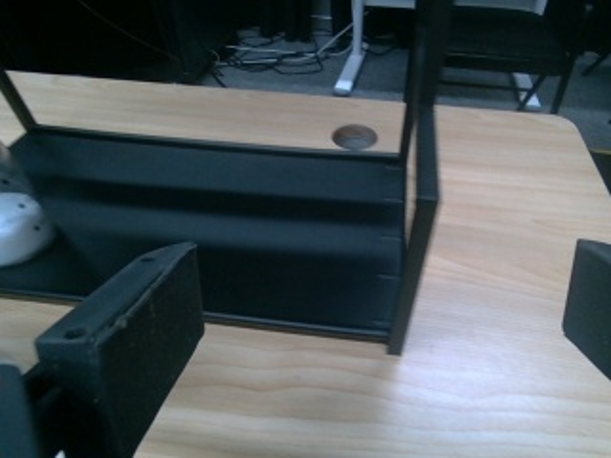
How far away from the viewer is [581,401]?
21.5cm

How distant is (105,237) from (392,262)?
210 millimetres

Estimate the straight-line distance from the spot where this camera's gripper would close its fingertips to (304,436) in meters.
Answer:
0.146

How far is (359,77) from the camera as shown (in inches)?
75.61

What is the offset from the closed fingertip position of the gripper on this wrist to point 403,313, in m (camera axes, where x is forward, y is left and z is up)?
(0.106, -0.033, -0.039)

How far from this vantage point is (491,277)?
28.2 cm

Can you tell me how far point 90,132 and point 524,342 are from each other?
1.355 ft

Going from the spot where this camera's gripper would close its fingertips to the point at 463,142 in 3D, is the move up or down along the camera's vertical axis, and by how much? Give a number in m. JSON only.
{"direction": "up", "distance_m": 0.095}

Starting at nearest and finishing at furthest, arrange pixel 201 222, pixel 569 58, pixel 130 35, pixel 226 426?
pixel 226 426 → pixel 201 222 → pixel 569 58 → pixel 130 35

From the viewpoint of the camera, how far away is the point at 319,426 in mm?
217

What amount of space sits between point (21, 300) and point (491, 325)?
0.308 m

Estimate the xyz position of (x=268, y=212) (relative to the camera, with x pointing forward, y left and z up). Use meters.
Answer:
(0.333, 0.028, 0.013)

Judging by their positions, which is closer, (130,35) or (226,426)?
(226,426)

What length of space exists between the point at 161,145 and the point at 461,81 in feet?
5.805

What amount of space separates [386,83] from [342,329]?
5.946 ft

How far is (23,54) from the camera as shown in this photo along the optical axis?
147.1 cm

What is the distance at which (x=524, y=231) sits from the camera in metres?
0.313

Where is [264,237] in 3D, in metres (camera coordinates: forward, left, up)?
(0.313, 0.029, -0.006)

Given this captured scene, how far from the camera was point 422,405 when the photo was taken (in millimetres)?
221

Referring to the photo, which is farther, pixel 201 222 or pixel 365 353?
pixel 201 222

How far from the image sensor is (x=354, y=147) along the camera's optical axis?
1.344 ft

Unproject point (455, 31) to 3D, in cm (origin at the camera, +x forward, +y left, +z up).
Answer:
(117.9, -44.1, 58.1)

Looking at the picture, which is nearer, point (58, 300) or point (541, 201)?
point (58, 300)

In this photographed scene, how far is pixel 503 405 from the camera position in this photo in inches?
8.55

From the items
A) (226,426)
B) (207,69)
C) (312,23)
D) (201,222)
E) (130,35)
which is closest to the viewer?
(226,426)

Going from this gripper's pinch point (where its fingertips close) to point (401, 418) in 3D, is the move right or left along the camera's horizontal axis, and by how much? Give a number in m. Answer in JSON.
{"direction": "right", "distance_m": 0.033}

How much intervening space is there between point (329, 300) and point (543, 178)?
241 millimetres
